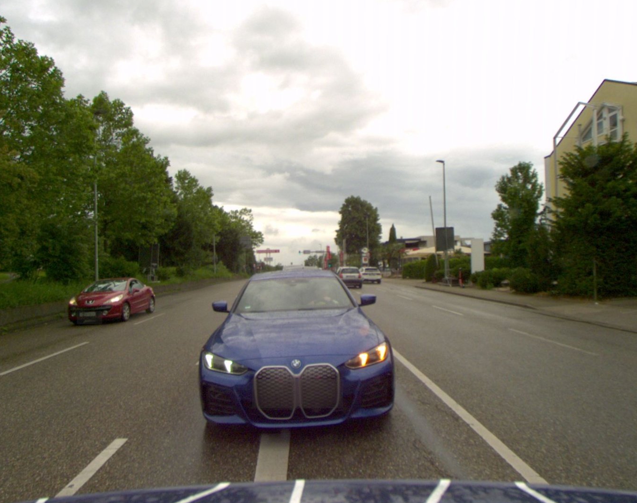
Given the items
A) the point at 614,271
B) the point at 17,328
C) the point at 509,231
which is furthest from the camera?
the point at 509,231

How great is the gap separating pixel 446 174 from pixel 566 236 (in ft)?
48.6

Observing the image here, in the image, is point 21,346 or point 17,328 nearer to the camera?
point 21,346

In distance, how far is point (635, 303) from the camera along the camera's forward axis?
1513cm

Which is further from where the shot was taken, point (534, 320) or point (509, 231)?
point (509, 231)

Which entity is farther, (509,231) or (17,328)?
(509,231)

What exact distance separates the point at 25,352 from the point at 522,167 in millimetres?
46013

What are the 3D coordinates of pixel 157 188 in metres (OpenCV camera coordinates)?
(-9.48, -3.68, 24.87)

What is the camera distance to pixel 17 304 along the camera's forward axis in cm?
1310

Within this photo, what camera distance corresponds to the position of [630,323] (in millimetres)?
11886

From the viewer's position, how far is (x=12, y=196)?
12.3 m

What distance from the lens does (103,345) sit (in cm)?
960

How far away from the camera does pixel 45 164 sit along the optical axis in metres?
14.5

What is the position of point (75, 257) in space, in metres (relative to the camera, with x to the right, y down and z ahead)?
(-10.51, 0.29, 18.10)

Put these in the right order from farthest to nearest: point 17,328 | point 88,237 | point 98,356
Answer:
point 88,237 > point 17,328 > point 98,356

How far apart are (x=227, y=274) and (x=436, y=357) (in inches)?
1947

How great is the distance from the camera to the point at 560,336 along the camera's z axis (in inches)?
386

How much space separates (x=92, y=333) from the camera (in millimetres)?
12366

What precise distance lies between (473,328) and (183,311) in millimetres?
11069

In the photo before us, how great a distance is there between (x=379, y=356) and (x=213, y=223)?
39.6 m

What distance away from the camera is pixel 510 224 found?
43999 mm

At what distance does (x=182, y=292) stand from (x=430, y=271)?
19.5 metres

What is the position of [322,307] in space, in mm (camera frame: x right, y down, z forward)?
(36, 759, 5775)
